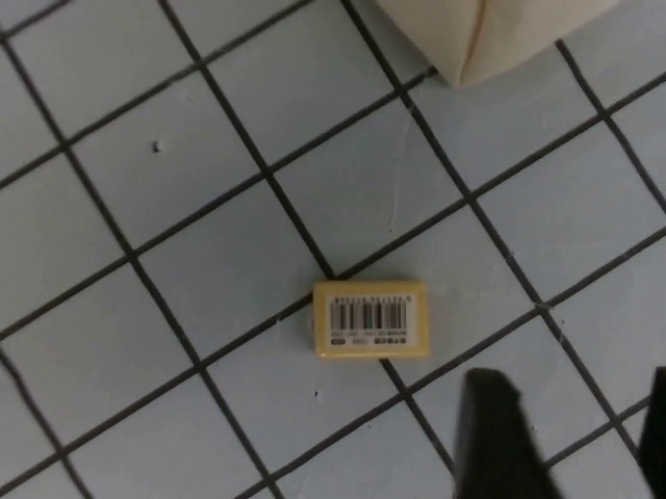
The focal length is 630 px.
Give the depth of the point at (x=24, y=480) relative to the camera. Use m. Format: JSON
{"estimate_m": 0.199}
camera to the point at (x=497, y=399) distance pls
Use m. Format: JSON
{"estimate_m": 0.097}
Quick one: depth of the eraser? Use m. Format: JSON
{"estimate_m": 0.190}
